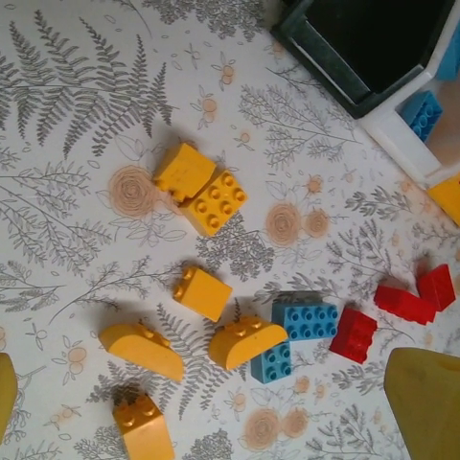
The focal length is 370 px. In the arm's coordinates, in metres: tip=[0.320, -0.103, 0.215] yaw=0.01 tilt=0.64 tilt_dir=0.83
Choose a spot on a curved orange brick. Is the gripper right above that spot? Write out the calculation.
Curved orange brick: at (245, 342)
Where the gripper would land: (75, 279)
Gap right in the image ≈ 0.127 m
Gap up in the image ≈ -0.057 m
Image right, in the arm's axes = (cos(yaw), sin(yaw)) = (cos(0.01), sin(0.01)) = (1.000, 0.010)
Image up, in the arm's axes = (-sin(yaw), cos(yaw)) = (-0.010, 1.000)
Move = gap right × image right + gap up × image up = 0.127 × (1.000, 0.010) + (-0.057) × (-0.010, 1.000) = (0.128, -0.056) m
Goal = tip + move = (0.320, -0.103) + (0.128, -0.056) = (0.448, -0.159) m
Distance to move = √(0.128² + (-0.056)²) = 0.140 m
Lined up (within 0.02 m)? 0.140 ≥ 0.02, so no
